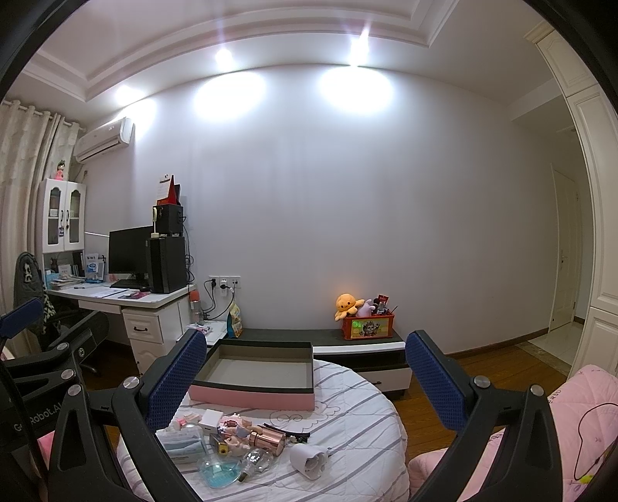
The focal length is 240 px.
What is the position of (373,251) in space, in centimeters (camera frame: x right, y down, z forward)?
(48.0, -9.0, 159.8)

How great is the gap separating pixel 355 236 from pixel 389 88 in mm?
1318

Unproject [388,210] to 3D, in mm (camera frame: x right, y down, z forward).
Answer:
(591, -381, 1571)

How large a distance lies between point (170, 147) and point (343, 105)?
55.87 inches

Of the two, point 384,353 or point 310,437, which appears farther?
point 384,353

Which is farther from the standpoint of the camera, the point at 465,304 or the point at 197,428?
the point at 465,304

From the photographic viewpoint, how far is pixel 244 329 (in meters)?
1.627

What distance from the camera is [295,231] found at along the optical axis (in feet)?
5.232

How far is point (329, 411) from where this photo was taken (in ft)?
1.356

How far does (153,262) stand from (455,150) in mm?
2400

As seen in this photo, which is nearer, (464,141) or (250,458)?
(250,458)

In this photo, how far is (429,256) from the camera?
5.223 ft

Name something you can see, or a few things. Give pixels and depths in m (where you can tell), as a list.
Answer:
- white plug (308,458): 0.249 m
- clear case (184,444)
- pink quilt (577,415)
- teal dish (218,473)
- shiny rose-coloured tube (269,442): 0.295 m
- white block (211,419): 0.351 m

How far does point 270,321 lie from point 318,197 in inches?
36.19

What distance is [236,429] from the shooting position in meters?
0.305

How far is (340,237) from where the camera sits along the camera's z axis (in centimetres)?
159.3

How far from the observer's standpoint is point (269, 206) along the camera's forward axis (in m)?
1.583

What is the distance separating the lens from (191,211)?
159.5cm
